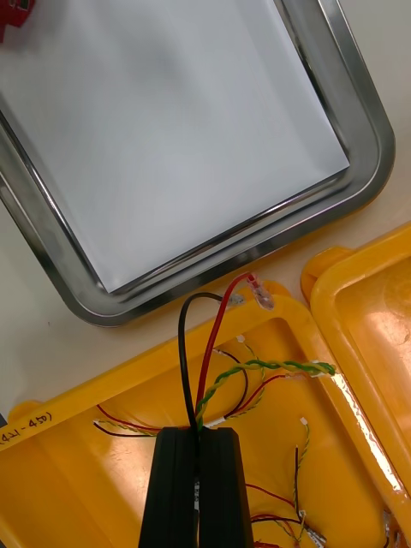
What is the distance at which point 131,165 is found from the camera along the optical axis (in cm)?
25.9

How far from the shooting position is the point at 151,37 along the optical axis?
0.238 meters

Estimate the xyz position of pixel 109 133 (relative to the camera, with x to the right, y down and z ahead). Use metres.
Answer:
(-0.068, -0.107, 0.256)

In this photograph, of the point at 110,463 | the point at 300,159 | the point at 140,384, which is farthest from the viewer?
the point at 110,463

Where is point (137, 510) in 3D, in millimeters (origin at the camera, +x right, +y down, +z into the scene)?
(-61, 237, 334)

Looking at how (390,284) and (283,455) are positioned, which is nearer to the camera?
(390,284)

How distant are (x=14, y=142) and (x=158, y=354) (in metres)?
0.199

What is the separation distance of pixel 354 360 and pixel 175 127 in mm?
203

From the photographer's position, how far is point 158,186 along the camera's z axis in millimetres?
260

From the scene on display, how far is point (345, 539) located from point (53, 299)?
1.152 feet

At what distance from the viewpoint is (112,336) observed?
296 millimetres

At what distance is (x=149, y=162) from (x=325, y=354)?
0.185 metres

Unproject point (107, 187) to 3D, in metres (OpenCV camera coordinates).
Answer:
(-0.071, -0.068, 0.265)

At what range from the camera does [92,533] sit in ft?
1.100

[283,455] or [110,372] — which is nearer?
[110,372]

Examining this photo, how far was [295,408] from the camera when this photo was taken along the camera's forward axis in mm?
290

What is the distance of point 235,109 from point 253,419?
0.833 feet

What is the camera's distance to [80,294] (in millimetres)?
260

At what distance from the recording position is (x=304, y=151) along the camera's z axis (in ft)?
0.799

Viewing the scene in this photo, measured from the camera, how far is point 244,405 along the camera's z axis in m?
0.293

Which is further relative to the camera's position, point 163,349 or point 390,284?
point 390,284

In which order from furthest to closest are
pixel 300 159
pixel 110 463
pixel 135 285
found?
pixel 110 463 > pixel 135 285 > pixel 300 159

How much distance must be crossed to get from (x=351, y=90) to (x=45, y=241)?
0.233 metres
